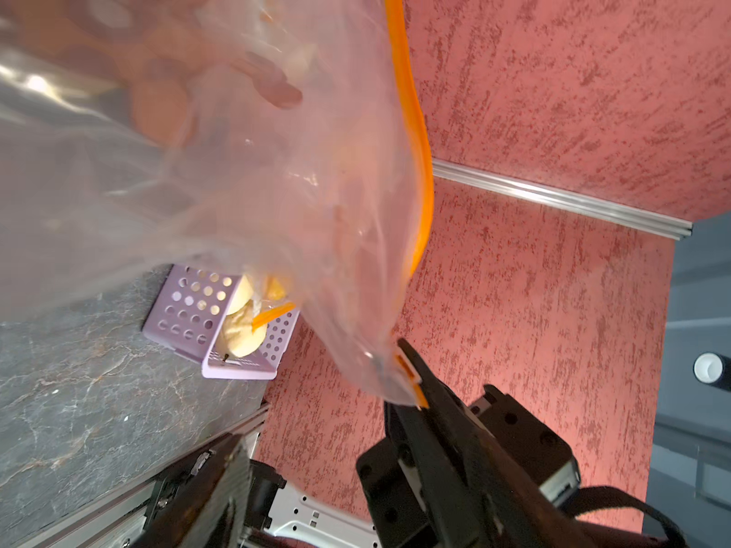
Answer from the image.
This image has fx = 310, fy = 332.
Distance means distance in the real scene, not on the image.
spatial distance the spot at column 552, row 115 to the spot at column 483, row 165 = 23.6 centimeters.
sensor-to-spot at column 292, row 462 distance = 78.6 centimeters.
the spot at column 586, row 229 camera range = 87.0 centimeters.
